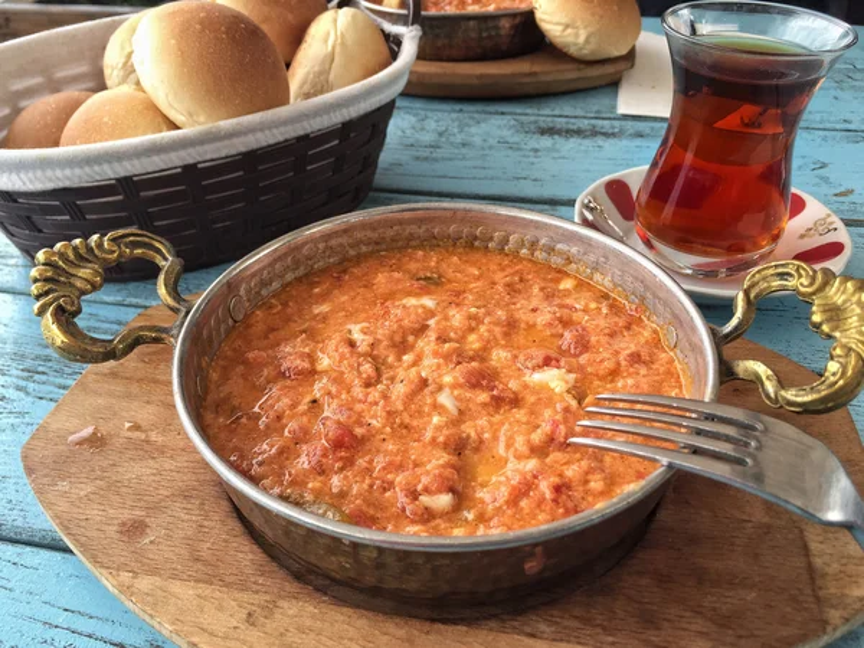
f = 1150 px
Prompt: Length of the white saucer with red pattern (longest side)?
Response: About 12.6 centimetres

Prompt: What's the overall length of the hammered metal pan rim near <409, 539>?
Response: About 16.3 centimetres

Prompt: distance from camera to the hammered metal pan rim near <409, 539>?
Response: About 34.4 centimetres

